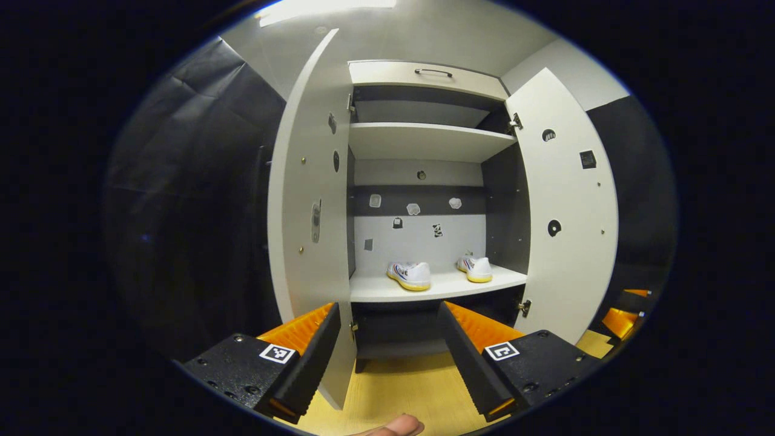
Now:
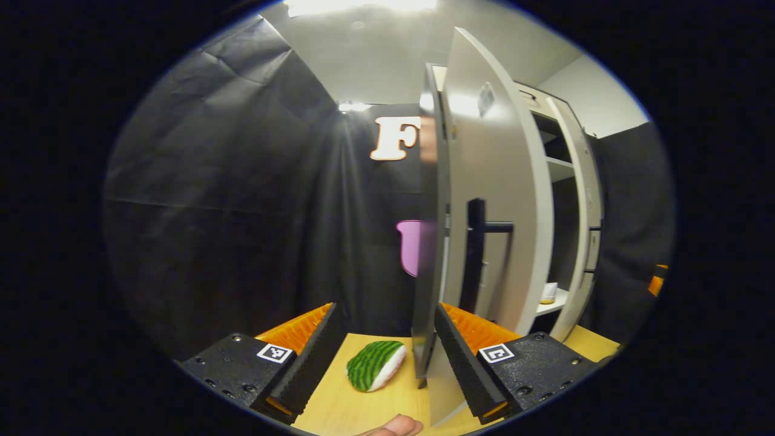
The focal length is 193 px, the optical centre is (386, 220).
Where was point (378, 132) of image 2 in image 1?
hidden
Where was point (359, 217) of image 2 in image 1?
hidden
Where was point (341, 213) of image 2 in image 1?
hidden
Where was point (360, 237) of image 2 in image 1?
hidden
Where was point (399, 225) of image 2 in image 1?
hidden
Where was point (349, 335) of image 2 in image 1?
hidden
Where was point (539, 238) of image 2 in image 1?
[270, 162]
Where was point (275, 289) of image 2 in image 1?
[224, 268]
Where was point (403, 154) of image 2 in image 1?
hidden
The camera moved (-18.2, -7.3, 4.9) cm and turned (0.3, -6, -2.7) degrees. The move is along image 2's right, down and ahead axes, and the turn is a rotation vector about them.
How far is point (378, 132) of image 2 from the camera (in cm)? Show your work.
Match in image 1: hidden, so can't triangulate
Depth by eye ≈ 93.6 cm
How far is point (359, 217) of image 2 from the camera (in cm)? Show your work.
Match in image 1: hidden, so can't triangulate
Depth by eye ≈ 94.2 cm
